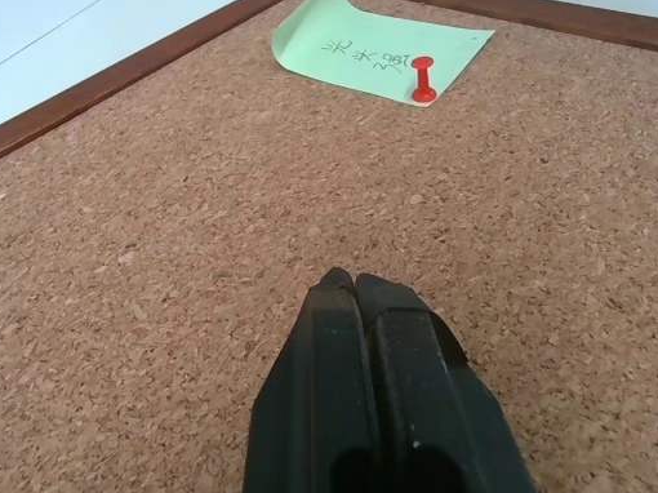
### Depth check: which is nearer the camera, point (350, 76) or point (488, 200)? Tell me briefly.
The nearer one is point (488, 200).

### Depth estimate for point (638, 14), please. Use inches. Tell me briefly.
7in, roughly.

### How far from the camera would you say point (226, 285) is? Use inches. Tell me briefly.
Approximately 5in.

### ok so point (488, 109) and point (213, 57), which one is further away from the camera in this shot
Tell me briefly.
Point (213, 57), by depth.

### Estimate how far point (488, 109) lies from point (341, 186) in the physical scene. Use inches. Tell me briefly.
They're about 2in apart.

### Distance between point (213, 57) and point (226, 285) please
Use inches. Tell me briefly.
Close to 5in.

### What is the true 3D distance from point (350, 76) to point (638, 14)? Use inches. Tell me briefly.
Around 4in.

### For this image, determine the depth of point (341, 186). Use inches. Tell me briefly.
I'd say 5in.

